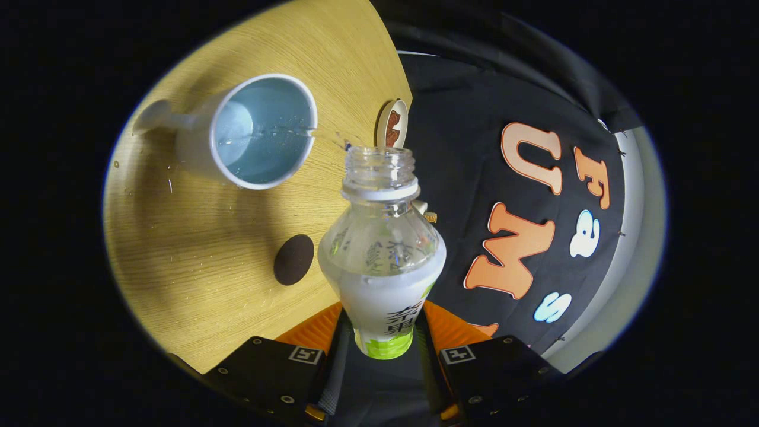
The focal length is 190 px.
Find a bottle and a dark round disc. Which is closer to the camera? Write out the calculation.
Bottle: at (382, 249), depth ~ 7.8 cm
Dark round disc: at (293, 260), depth ~ 33.6 cm
Compare the depths: 7.8 < 33.6
Answer: bottle
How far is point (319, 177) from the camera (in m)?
0.34
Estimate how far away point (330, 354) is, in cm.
7.2
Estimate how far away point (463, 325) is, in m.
0.10
